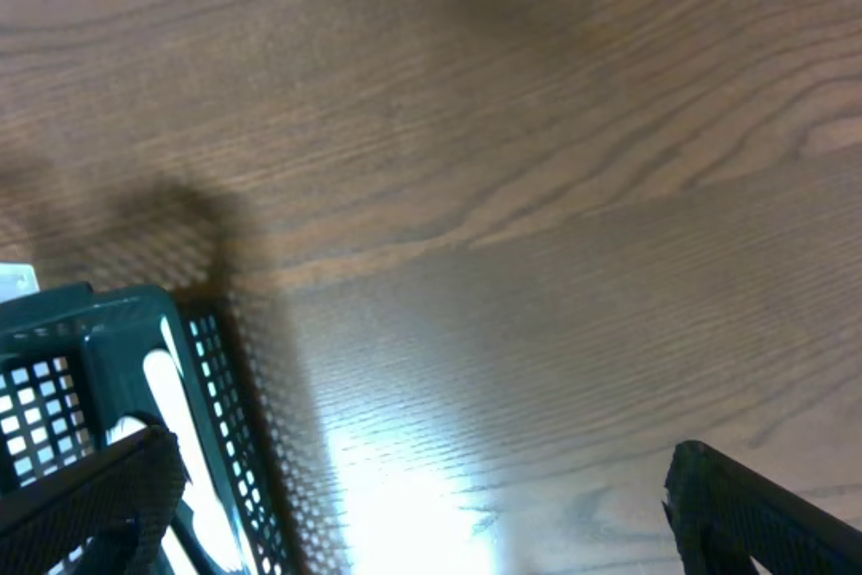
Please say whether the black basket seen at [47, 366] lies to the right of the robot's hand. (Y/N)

N

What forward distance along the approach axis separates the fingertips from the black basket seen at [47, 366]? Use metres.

~0.198 metres

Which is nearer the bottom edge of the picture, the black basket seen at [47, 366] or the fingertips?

the fingertips

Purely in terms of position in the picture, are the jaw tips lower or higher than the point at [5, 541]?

higher

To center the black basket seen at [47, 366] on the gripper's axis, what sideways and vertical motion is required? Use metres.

left: 0.235 metres; down: 0.109 metres

